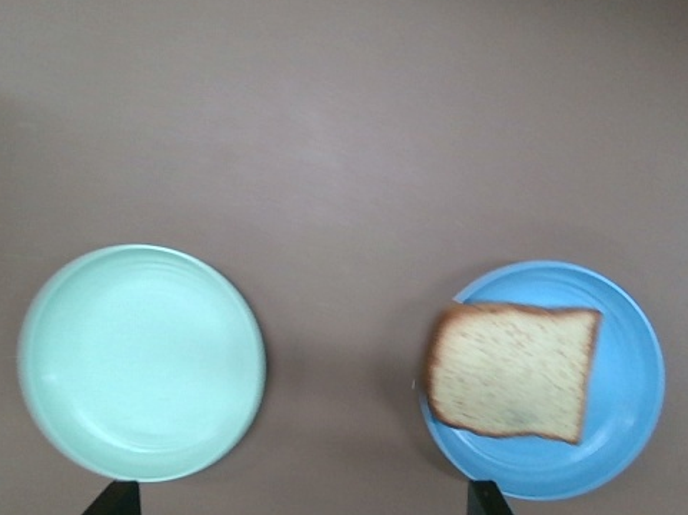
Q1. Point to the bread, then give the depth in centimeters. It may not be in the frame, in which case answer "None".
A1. (515, 369), 44.7 centimetres

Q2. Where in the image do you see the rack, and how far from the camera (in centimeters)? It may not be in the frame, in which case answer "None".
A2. None

